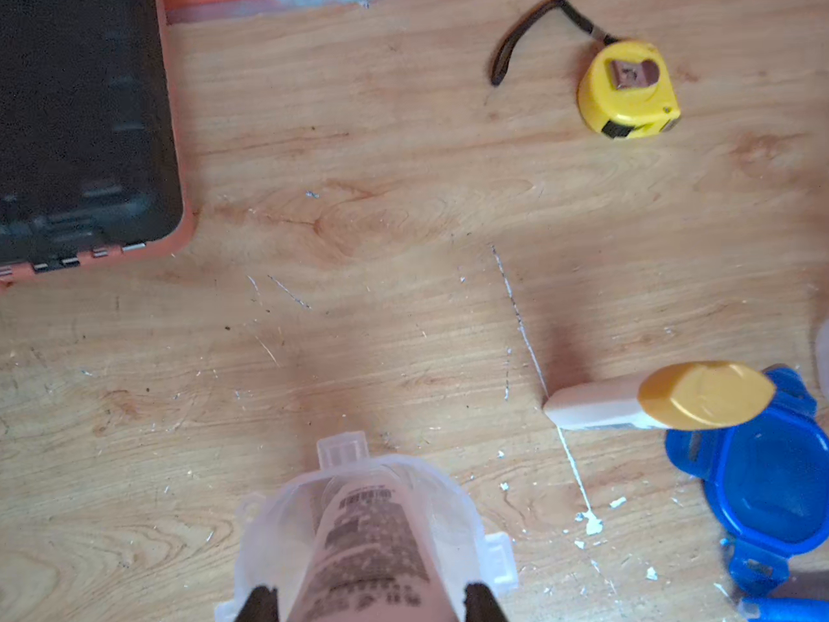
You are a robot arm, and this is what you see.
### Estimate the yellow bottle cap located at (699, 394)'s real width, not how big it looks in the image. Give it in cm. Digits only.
2.3

